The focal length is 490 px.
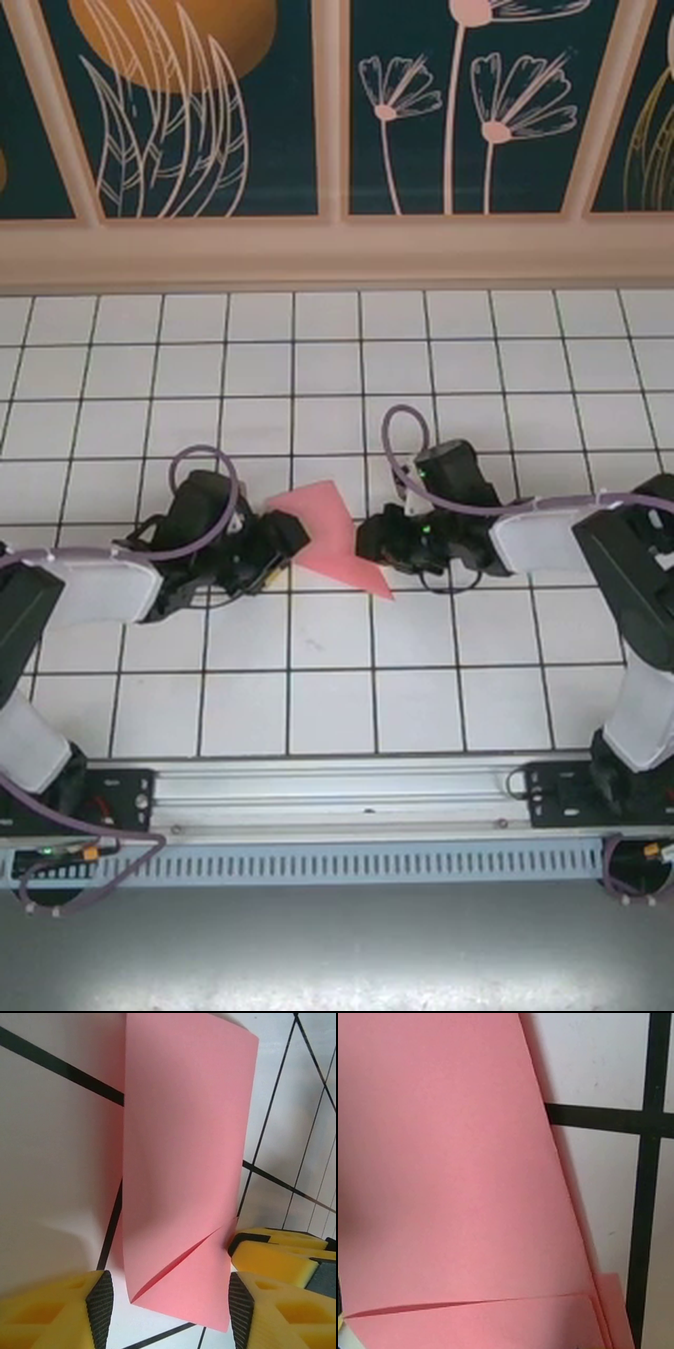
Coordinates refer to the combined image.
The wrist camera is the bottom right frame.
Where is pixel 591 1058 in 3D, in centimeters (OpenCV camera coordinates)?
(1.5, -2.2, 8.5)

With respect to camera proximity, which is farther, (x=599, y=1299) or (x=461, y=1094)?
(x=461, y=1094)

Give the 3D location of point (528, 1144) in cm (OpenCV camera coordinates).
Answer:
(0.5, -0.7, 9.8)

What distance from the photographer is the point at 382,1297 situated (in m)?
0.14

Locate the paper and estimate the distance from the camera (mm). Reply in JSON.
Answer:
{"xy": [427, 1144], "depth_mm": 123}

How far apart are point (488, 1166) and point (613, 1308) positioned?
0.133ft

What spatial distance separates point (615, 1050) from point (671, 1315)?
4.6 cm

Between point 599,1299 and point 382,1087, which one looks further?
point 382,1087

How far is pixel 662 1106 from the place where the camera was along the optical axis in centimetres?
7.6

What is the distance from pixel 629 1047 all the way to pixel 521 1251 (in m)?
0.05

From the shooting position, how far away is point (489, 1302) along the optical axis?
11.2 centimetres

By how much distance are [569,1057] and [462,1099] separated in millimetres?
31

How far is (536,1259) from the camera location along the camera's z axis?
3.94 inches

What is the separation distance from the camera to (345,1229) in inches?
6.26

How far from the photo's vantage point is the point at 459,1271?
118mm

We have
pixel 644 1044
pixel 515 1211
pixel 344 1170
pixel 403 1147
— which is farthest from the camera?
pixel 344 1170

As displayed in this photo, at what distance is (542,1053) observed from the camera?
0.09 meters

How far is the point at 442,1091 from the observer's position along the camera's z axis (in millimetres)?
116
